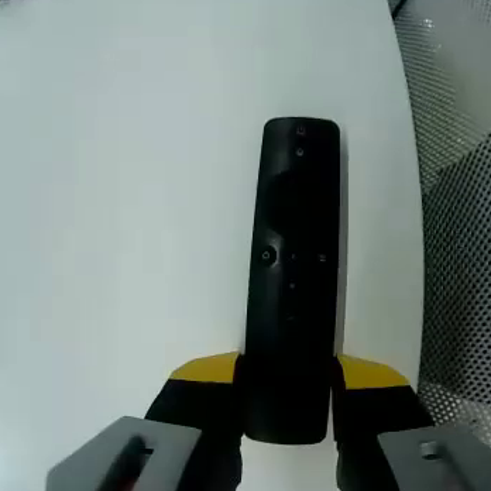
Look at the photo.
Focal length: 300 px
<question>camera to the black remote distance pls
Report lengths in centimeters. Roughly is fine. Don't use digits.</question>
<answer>eleven centimetres</answer>
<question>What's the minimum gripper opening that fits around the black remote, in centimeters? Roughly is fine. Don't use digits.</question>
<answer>three centimetres</answer>
